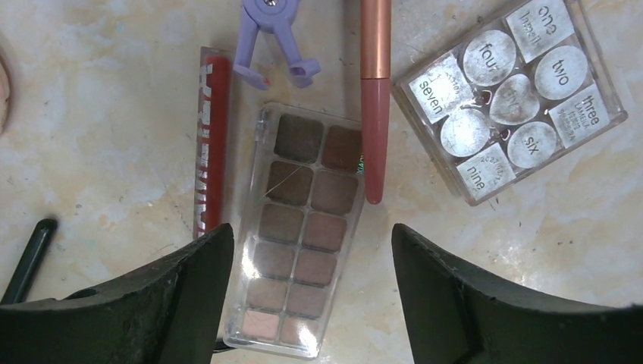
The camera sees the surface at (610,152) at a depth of 14.8 centimetres.
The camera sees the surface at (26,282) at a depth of 16.7 centimetres.
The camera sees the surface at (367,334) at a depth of 18.6 centimetres.
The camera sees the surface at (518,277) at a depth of 17.1 centimetres.
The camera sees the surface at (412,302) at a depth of 11.7 centimetres.
